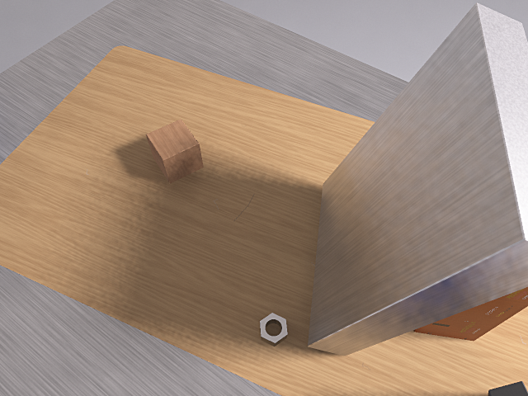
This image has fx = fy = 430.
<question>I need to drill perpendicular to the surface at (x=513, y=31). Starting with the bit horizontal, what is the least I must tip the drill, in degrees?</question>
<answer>72</answer>
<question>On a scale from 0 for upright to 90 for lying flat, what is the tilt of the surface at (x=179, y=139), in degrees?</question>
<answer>90</answer>
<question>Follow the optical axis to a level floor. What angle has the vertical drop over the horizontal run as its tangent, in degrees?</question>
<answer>57</answer>
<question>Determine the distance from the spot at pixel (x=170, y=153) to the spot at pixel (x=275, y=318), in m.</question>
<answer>0.165</answer>
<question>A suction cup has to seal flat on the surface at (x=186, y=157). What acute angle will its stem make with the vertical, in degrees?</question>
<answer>90</answer>
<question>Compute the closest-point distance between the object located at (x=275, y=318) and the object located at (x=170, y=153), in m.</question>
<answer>0.154</answer>
